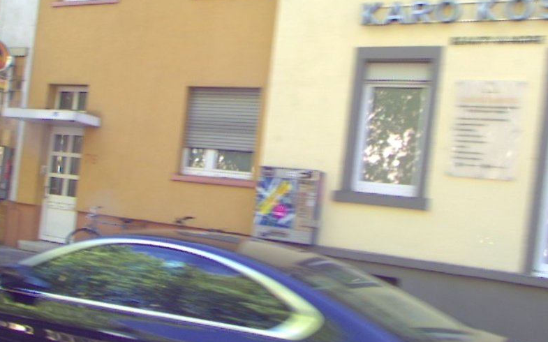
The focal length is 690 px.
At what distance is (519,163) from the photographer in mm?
9074

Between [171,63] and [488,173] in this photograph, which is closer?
[488,173]

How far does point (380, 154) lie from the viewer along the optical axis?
10062mm

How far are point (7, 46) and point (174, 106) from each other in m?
4.46

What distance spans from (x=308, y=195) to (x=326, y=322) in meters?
6.58

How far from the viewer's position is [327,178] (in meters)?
10.0

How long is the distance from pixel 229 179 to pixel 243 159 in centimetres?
46

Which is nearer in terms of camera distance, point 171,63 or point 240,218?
point 240,218

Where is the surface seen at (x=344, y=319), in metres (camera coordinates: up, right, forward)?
(-0.66, 0.32, 3.20)

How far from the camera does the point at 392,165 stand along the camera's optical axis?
992 centimetres

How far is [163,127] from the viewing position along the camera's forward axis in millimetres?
12142

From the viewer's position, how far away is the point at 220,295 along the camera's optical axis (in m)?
5.04

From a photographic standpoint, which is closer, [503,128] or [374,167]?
[503,128]

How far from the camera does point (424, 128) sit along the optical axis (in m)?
9.57

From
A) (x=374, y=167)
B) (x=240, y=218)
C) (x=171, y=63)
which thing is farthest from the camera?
(x=171, y=63)

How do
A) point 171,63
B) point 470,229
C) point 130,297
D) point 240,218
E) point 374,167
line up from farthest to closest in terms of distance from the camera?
1. point 171,63
2. point 240,218
3. point 374,167
4. point 470,229
5. point 130,297

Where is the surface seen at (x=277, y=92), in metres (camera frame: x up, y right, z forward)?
(1.12, 0.02, 10.48)

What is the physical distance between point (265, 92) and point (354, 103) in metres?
1.94

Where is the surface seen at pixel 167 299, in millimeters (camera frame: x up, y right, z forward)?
(-657, -571, 3601)

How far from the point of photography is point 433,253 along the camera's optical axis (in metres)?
9.34

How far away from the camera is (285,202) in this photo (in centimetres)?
993

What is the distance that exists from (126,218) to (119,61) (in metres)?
2.83

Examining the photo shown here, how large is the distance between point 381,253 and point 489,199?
1.51 meters
